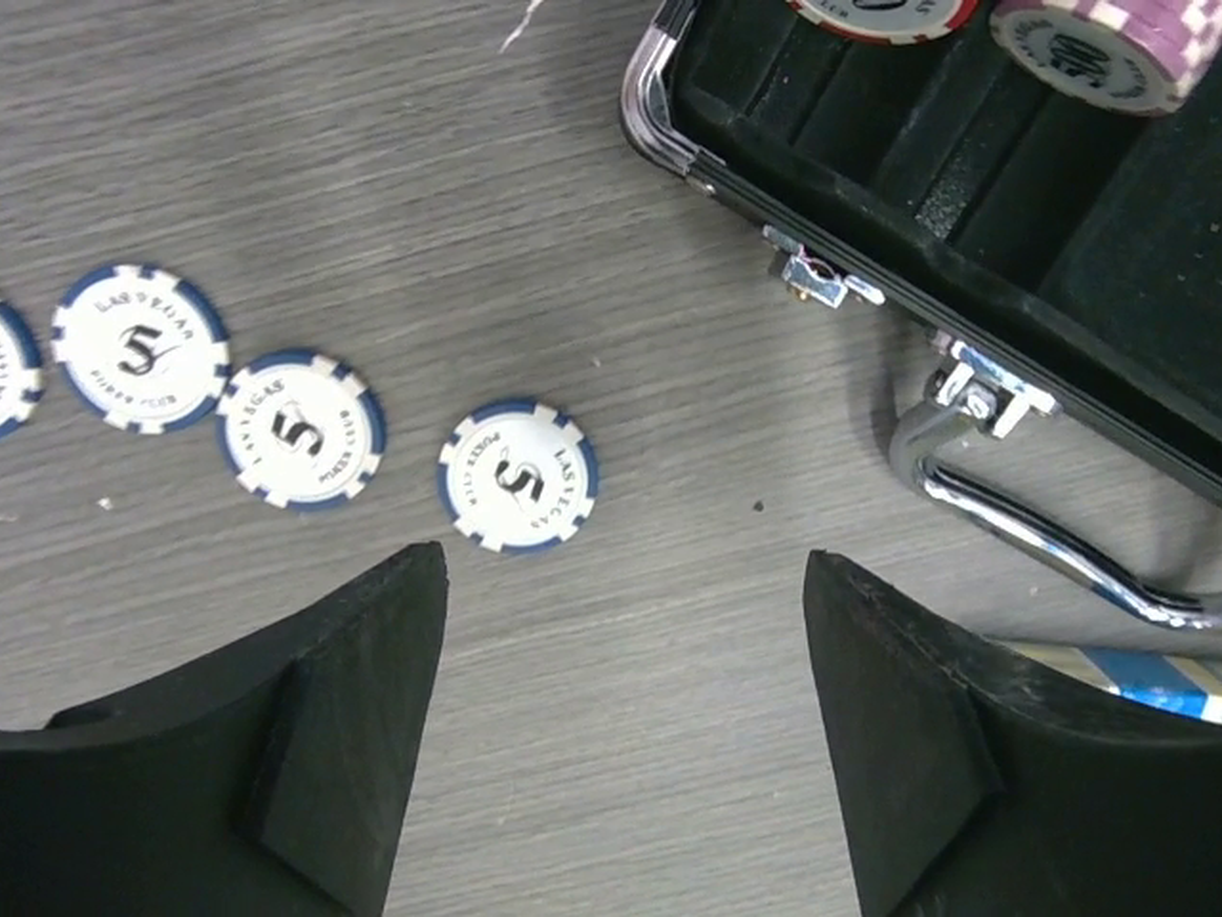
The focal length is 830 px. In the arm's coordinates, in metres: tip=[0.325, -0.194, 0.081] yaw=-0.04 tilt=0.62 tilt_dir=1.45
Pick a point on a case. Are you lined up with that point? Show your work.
Case: at (1167, 272)
Where the gripper would land if lowered vertically: (608, 470)
Gap right in the image: about 0.132 m
Gap up in the image: about 0.049 m
Image right, in the arm's axes = (cos(yaw), sin(yaw)) = (cos(-0.04), sin(-0.04)) = (0.999, -0.040)
Image up, in the arm's axes = (-sin(yaw), cos(yaw)) = (0.040, 0.999)
Move = gap right * image right + gap up * image up = 0.132 * (0.999, -0.040) + 0.049 * (0.040, 0.999) = (0.134, 0.044) m
New position = tip + move = (0.325, -0.194) + (0.134, 0.044) = (0.459, -0.150) m
Distance to move = sqrt(0.134^2 + 0.044^2) = 0.141 m
Lined up (within 0.02 m)? 0.141 >= 0.02, so no
